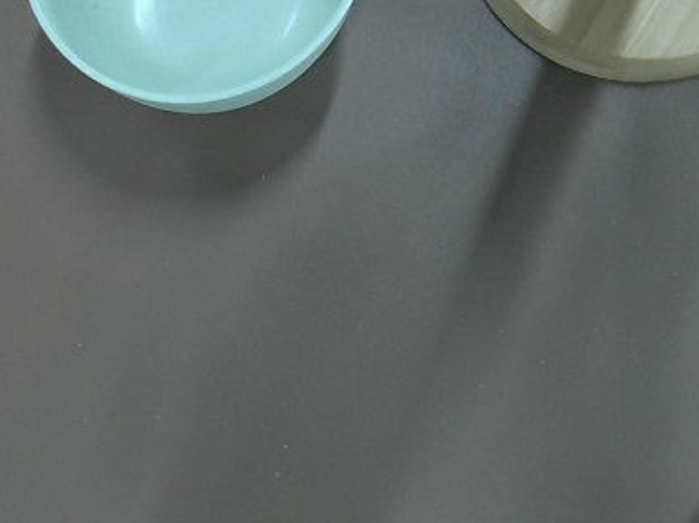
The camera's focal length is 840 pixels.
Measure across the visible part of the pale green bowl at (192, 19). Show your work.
Physical size ~ 11.6 cm
Edges: (37, 19), (344, 19)
Apparent size = 344 - 37 = 307 px
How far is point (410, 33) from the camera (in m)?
0.36
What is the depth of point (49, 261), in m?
0.37
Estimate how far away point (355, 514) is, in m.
0.35
